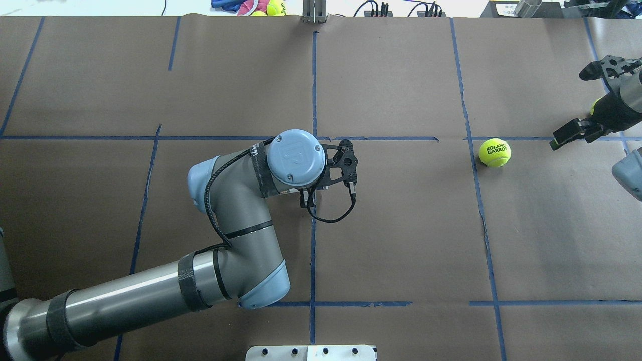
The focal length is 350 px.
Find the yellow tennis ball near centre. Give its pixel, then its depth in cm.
(493, 152), 82.2 cm
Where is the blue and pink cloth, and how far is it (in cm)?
(243, 6), 116.9 cm
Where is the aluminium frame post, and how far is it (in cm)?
(314, 11), 99.2 cm
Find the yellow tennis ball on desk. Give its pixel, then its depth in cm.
(274, 7), 111.6 cm
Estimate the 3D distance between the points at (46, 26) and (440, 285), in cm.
128.5
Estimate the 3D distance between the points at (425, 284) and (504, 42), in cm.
73.7
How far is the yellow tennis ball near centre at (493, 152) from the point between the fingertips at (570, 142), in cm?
15.8
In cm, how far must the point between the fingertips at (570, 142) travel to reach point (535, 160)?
11.0
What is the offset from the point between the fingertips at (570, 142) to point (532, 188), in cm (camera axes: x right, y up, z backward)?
-4.0, -10.3, -7.3
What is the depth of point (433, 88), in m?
0.95
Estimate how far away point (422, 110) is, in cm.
92.9
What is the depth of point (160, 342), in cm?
72.6
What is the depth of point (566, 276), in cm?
78.5
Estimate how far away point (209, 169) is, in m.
0.49
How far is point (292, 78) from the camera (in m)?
0.96
